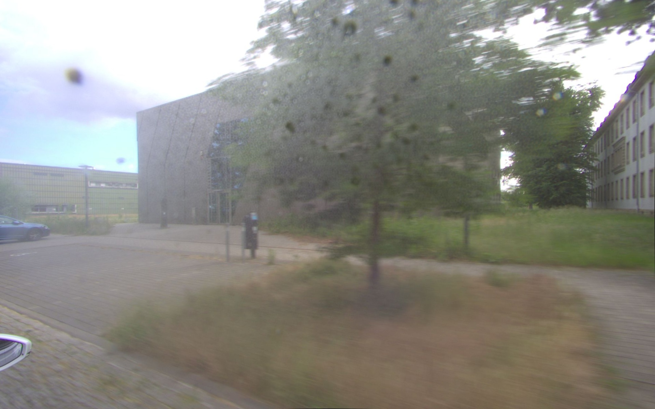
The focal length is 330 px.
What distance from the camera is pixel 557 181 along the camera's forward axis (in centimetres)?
4008

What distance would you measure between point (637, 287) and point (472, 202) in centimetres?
375

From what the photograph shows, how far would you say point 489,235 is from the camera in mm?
10843

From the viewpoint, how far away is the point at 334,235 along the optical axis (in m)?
13.5

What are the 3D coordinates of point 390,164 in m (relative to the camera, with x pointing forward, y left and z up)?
(3.85, -0.72, 0.51)

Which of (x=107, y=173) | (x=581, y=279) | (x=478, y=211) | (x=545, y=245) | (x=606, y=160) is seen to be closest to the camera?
(x=478, y=211)

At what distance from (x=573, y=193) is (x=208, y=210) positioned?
134 feet

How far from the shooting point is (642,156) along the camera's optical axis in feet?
97.4

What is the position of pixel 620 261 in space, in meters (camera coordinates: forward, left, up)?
(7.35, -6.43, -1.06)

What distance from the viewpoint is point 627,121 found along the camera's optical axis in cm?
3493

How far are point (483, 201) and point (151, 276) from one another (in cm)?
736

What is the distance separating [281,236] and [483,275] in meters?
10.5

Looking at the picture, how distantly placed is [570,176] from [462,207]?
44.0 m

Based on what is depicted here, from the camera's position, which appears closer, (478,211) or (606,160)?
(478,211)

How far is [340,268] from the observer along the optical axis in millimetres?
7564

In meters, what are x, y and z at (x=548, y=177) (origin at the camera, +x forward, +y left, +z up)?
(40.12, -26.45, 3.90)

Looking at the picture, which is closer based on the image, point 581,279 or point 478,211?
point 478,211

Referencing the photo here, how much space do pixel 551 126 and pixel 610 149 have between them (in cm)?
5393

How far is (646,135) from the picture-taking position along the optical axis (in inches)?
1130

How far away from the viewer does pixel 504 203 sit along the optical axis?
4.69 m

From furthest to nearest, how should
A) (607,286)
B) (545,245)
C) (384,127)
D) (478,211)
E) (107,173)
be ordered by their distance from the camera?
(107,173), (545,245), (607,286), (384,127), (478,211)

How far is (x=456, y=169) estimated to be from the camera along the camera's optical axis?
4789 millimetres

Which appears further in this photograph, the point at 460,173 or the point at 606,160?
the point at 606,160
